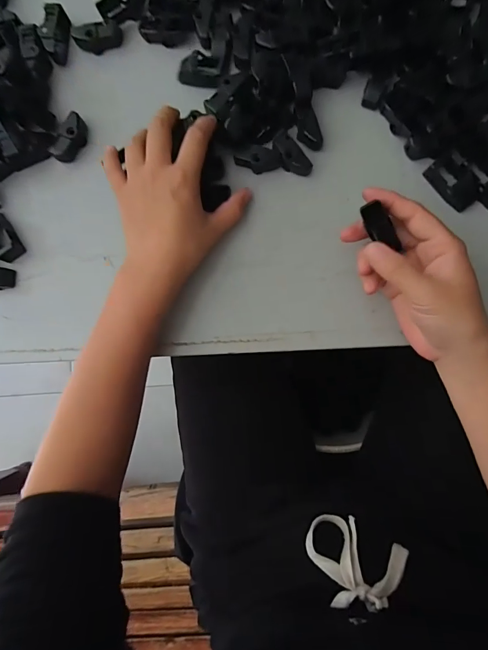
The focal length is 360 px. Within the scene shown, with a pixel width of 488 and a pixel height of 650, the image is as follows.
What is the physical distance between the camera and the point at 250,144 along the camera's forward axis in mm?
331

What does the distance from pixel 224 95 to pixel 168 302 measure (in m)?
0.196

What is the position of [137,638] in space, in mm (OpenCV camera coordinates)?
(-175, 514, 595)

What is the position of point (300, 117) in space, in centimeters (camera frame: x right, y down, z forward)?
(5.1, -18.6, 32.6)

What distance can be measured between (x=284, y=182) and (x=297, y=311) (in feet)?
0.397

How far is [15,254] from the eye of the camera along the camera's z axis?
1.145ft

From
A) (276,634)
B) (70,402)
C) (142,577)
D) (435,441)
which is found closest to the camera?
(70,402)

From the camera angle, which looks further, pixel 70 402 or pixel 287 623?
pixel 287 623

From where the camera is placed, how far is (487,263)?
1.055 ft

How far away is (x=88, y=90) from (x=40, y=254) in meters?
0.170

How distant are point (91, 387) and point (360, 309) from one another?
0.234m

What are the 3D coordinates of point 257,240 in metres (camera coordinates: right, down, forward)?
(0.013, -0.078, 0.338)

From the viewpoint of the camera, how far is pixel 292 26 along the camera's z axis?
32.8 cm

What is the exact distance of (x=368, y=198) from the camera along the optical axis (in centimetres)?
28.0

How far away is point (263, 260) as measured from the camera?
339 mm

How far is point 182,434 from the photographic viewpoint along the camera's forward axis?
459 mm

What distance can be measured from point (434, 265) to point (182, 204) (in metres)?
0.198

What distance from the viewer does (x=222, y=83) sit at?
12.93 inches

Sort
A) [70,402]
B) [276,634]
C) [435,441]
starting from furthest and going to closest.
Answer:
1. [435,441]
2. [276,634]
3. [70,402]

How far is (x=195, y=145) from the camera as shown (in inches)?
11.33

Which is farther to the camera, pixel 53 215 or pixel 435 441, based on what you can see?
pixel 435 441

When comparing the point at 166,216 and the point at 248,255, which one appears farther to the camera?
the point at 248,255

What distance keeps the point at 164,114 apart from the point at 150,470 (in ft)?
2.106
